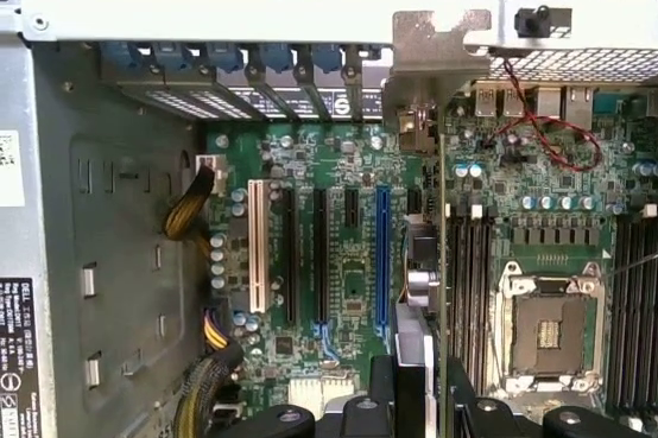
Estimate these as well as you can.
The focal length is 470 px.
[request] To slide the square CPU socket to the horizontal centre of the photo, which way should it move, left or right?
[reply] Left.
[request] In a list sorted by decreasing x-coordinate, would an object exactly at the image centre come before or after the square CPU socket?
[reply] After.
